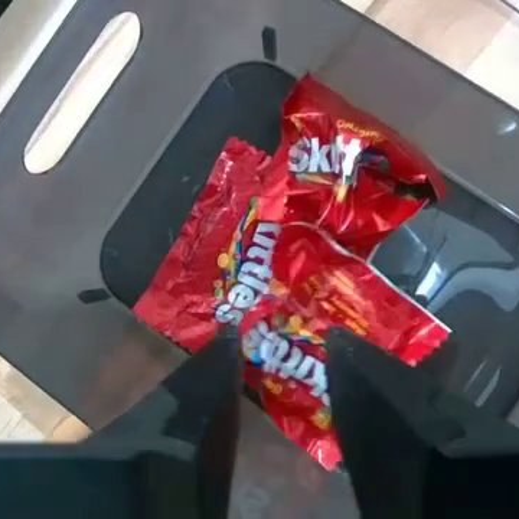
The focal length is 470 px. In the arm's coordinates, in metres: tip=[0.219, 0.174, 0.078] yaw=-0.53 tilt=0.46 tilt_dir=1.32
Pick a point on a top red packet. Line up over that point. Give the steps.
Top red packet: pixel (281, 362)
Where the gripper would land: (293, 331)
Offset right in the picture ≈ -0.005 m
Offset up in the picture ≈ -0.012 m
Picture right, in the arm's axes = (cos(yaw), sin(yaw)) = (cos(-0.53), sin(-0.53)) = (0.863, -0.506)
Picture up, in the arm's axes = (-sin(yaw), cos(yaw)) = (0.506, 0.863)
Move = offset right × picture right + offset up × picture up = -0.005 × (0.863, -0.506) + (-0.012) × (0.506, 0.863) = (-0.010, -0.008) m
Target = tip + move = (0.219, 0.174) + (-0.010, -0.008) = (0.209, 0.166) m
Distance to move = √((-0.010)² + (-0.008)²) = 0.013 m
Lined up before moving (within 0.02 m)? 0.013 < 0.02, so yes
